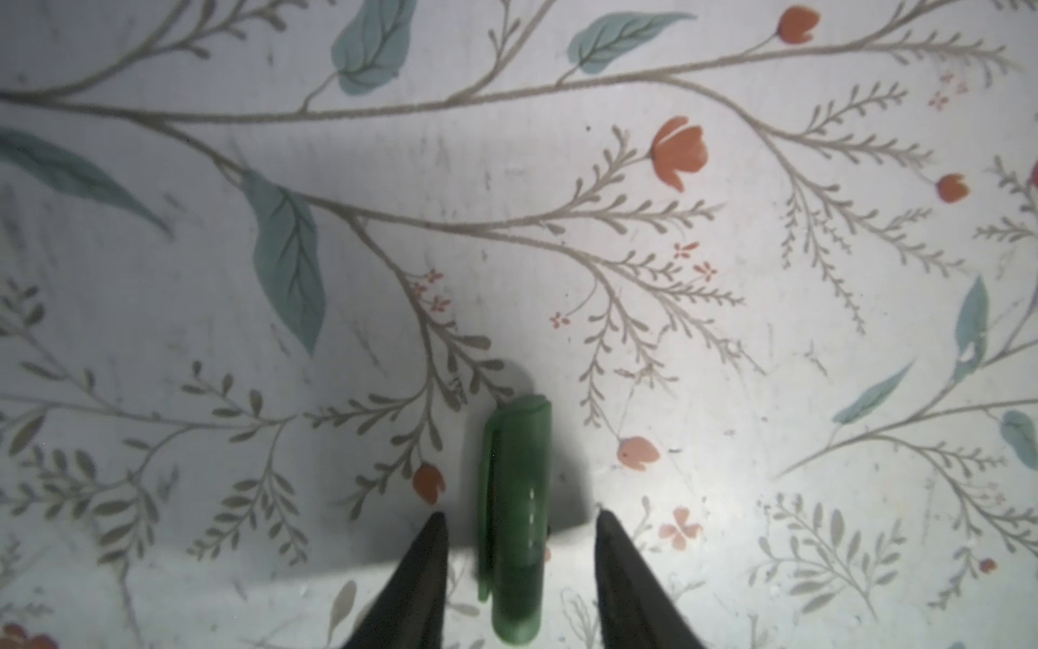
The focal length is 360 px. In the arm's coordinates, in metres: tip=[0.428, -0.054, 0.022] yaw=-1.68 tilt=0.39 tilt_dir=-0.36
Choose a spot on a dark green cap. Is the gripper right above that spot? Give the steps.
Dark green cap: pixel (513, 477)
Going straight down, the gripper lands at: (519, 530)
Error right in the image ≈ -0.002 m
Error up in the image ≈ 0.017 m
Image right, in the arm's axes = (cos(yaw), sin(yaw)) = (cos(-1.68), sin(-1.68)) = (-0.109, -0.994)
Image up, in the arm's axes = (-sin(yaw), cos(yaw)) = (0.994, -0.109)
Move = error right * image right + error up * image up = -0.002 * (-0.109, -0.994) + 0.017 * (0.994, -0.109) = (0.017, 0.000) m
Target = tip + move = (0.428, -0.054) + (0.017, 0.000) = (0.445, -0.054) m
Length of the move = sqrt(0.017^2 + 0.000^2) = 0.017 m
Lined up (within 0.02 m)? 0.017 < 0.02, so yes
